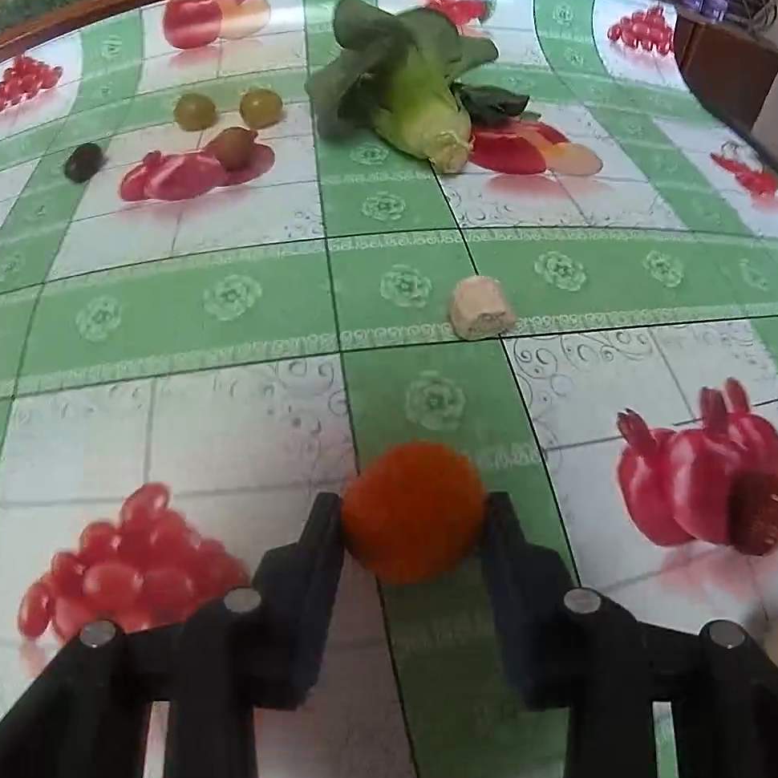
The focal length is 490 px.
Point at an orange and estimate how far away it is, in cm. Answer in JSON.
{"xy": [415, 508], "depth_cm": 10.5}
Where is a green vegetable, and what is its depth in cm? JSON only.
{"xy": [387, 82], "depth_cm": 21.8}
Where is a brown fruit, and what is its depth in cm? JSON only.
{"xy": [258, 107], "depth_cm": 24.2}
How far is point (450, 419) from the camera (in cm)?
15.9
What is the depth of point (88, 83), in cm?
28.7
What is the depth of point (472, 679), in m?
0.116
